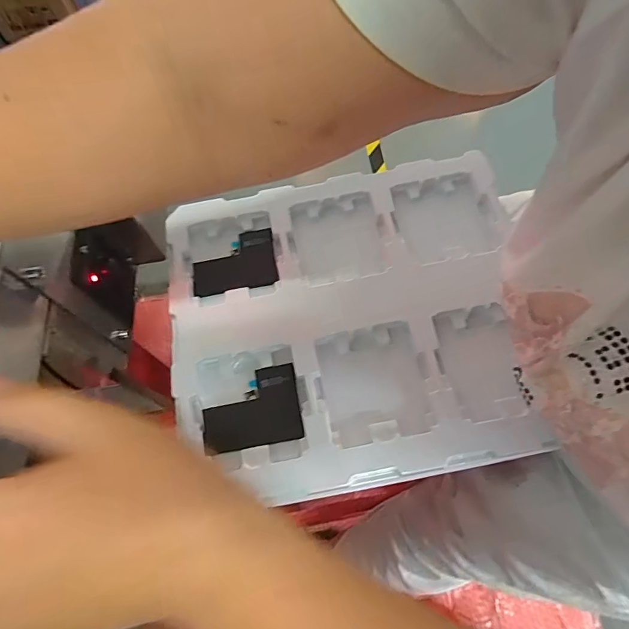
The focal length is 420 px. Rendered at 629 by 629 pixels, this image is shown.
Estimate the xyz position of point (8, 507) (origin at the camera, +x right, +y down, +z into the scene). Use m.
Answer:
(-0.088, 0.055, 0.120)

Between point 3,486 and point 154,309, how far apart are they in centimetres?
88.6

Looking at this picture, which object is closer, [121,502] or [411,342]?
[121,502]

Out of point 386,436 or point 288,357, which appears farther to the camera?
point 288,357

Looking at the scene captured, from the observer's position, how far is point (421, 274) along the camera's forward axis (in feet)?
1.204

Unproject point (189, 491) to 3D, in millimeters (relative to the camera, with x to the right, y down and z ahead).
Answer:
(-44, 62, 148)

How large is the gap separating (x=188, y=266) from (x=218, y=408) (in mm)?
141

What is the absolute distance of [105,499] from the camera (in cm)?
13.2

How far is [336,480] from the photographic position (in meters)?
0.302

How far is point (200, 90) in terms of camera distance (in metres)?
0.163

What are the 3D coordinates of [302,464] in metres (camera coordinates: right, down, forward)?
(-0.009, 0.110, 0.307)

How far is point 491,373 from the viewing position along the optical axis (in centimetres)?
33.5

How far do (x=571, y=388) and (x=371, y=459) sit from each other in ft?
0.461

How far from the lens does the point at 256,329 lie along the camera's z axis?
0.357m

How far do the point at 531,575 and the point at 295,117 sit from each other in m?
0.493

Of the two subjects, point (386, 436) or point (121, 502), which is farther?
point (386, 436)

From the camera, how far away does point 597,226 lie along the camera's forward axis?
0.183 meters

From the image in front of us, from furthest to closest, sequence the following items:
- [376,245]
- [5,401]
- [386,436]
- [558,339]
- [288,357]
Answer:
[376,245], [288,357], [386,436], [558,339], [5,401]

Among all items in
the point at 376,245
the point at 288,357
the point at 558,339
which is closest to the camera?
the point at 558,339

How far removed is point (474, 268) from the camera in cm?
36.3

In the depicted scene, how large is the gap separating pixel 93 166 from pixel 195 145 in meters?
0.044

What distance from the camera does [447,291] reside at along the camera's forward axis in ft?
1.174

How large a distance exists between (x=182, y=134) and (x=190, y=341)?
0.206 metres
